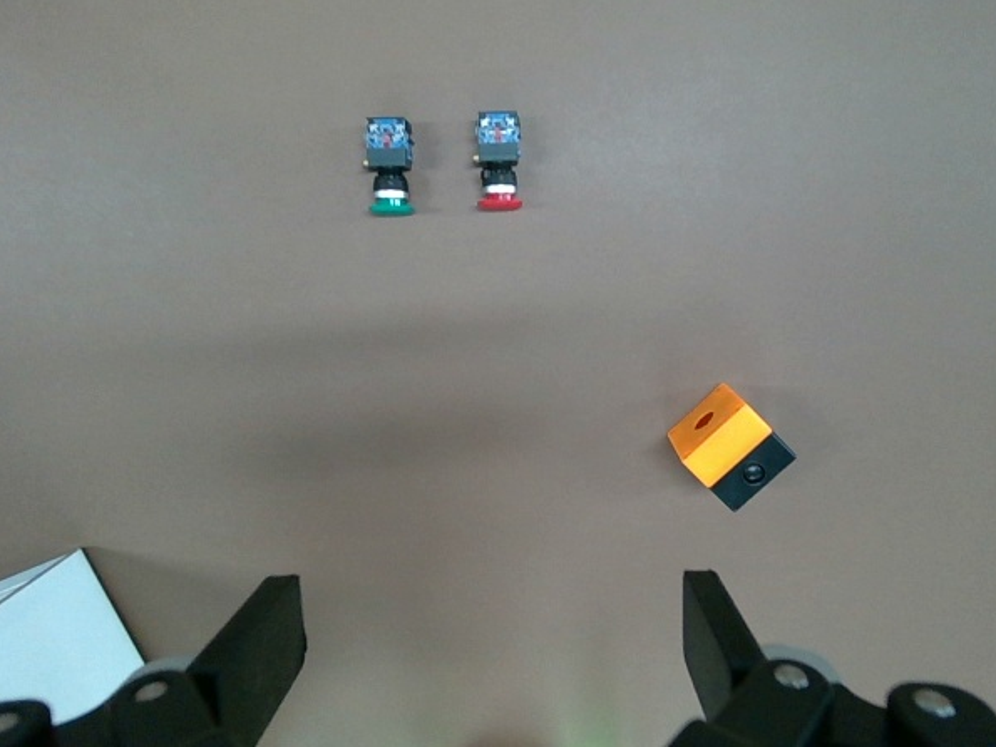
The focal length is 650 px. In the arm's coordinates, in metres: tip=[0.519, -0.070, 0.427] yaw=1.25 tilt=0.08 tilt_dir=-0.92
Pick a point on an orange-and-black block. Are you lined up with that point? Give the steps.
Orange-and-black block: pixel (730, 449)
Going straight down, the gripper lands at: (541, 326)
Offset right in the image ~ 0.158 m
Offset up in the image ~ -0.092 m
Image right, in the arm's axes = (cos(yaw), sin(yaw)) = (cos(1.25), sin(1.25)) = (0.315, 0.949)
Image up, in the arm's axes = (-sin(yaw), cos(yaw)) = (-0.949, 0.315)
Move = offset right * image right + offset up * image up = 0.158 * (0.315, 0.949) + (-0.092) * (-0.949, 0.315) = (0.137, 0.121) m
Target = tip + move = (0.519, -0.070) + (0.137, 0.121) = (0.656, 0.051) m
Length of the move = sqrt(0.137**2 + 0.121**2) = 0.183 m
Lined up (within 0.02 m)? 0.183 >= 0.02, so no
